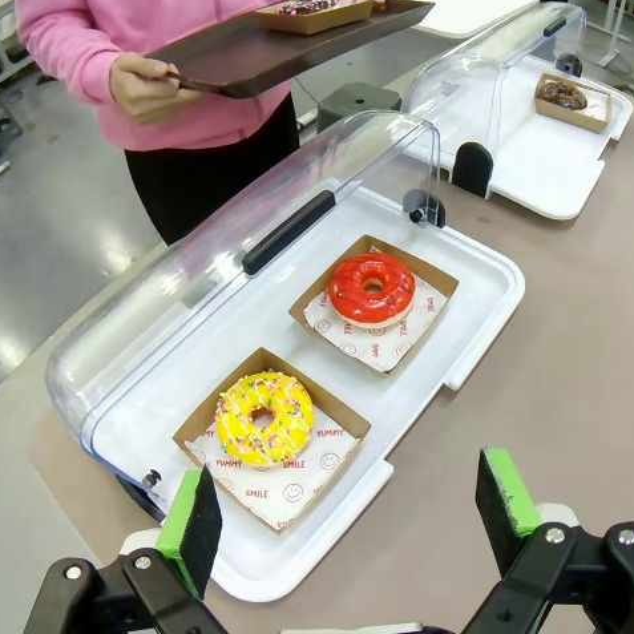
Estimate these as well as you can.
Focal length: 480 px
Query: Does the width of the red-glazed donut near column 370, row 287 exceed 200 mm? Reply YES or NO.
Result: NO
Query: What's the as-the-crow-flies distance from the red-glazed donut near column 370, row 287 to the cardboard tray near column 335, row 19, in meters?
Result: 0.372 m
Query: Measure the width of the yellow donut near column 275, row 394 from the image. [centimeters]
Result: 9.2 cm
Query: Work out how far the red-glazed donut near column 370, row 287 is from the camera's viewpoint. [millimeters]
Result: 524 mm
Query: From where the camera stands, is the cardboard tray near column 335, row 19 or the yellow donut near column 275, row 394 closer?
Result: The yellow donut
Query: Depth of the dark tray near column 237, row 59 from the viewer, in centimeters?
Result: 51.2 cm
